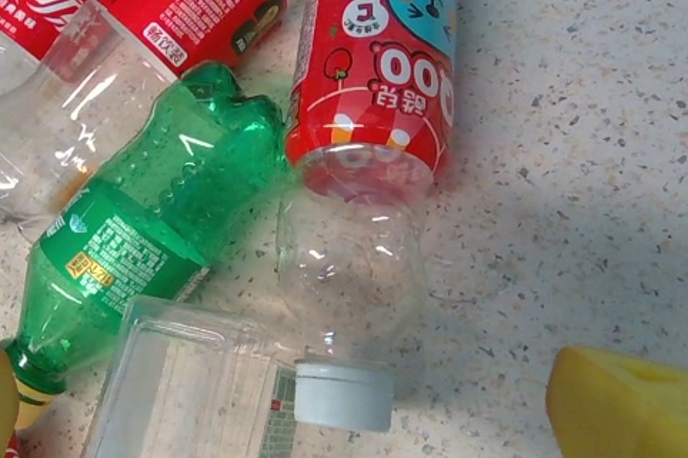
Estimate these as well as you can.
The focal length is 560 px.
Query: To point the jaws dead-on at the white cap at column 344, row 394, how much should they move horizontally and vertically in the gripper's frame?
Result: 2.0 cm to the right, 5.7 cm down
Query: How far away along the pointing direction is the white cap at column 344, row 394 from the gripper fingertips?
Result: 4.8 cm
